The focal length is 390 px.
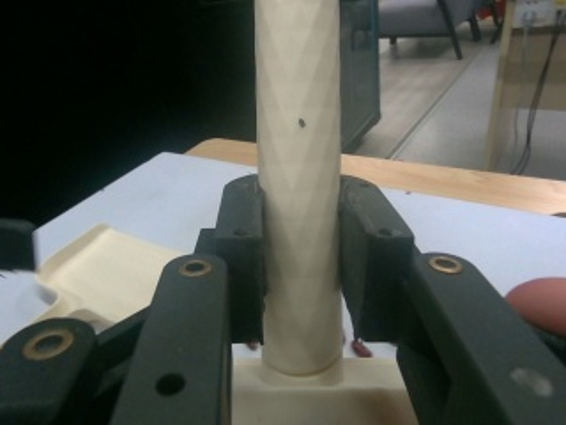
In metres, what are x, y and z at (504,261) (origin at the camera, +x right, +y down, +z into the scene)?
(0.183, 0.040, 0.322)

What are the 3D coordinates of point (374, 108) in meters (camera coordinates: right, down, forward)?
(0.476, -0.543, 2.031)

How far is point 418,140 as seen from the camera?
199.8cm

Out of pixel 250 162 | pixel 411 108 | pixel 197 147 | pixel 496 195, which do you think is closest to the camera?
pixel 496 195

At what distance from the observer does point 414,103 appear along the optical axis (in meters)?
2.412

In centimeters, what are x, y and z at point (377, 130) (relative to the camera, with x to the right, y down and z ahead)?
(52.5, -45.9, 216.1)

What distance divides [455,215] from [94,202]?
0.445m

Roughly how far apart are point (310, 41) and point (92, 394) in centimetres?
8.1

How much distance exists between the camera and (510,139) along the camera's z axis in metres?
1.451

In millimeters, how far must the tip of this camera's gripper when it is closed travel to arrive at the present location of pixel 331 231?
20

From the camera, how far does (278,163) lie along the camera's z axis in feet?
0.293

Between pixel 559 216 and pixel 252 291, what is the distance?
0.409 m

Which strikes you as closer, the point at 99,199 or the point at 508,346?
the point at 508,346

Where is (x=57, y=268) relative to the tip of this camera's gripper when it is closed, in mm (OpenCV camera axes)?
(-240, 52, 278)

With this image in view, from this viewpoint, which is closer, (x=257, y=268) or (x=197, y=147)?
(x=257, y=268)

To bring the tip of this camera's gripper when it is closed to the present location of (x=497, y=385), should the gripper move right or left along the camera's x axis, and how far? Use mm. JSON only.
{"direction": "right", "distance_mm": 21}

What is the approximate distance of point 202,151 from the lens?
0.646 meters

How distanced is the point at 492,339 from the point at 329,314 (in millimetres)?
41

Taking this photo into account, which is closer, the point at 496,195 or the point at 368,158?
the point at 496,195

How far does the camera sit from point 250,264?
7.5cm

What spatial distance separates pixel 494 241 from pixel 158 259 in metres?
0.316

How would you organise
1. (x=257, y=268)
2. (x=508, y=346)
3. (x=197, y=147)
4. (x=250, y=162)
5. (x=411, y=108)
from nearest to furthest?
1. (x=508, y=346)
2. (x=257, y=268)
3. (x=250, y=162)
4. (x=197, y=147)
5. (x=411, y=108)

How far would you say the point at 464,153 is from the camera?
5.972 feet

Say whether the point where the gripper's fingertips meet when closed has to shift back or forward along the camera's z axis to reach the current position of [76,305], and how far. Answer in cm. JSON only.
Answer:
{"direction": "forward", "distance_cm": 22.8}

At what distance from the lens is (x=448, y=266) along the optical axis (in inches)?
2.96

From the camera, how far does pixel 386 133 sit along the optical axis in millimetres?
2116

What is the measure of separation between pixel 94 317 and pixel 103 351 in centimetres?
29.4
